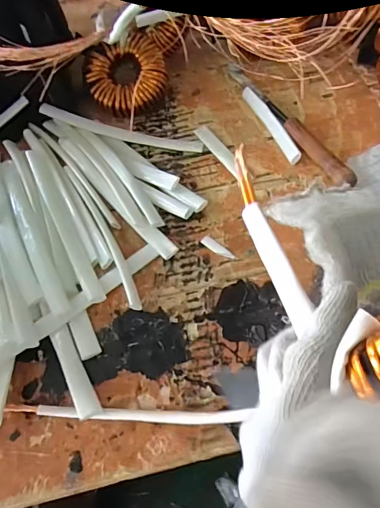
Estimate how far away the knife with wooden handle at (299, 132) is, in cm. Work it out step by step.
Opposite edges: (225, 66), (352, 186)
Actual size ≈ 22.2 cm
Size in the image = √((352 - 225)² + (186 - 66)²) = 175 px
Focal length ≈ 410 px
Distance = focal length × actual size / size in the image = 410 × 22.2 / 175 = 52.0 cm
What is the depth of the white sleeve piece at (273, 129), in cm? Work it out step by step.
Opposite edges: (247, 86), (299, 160)
Actual size ≈ 11.5 cm
Size in the image = √((299 - 247)² + (160 - 86)²) = 90 px
Distance = focal length × actual size / size in the image = 410 × 11.5 / 90 = 52.4 cm
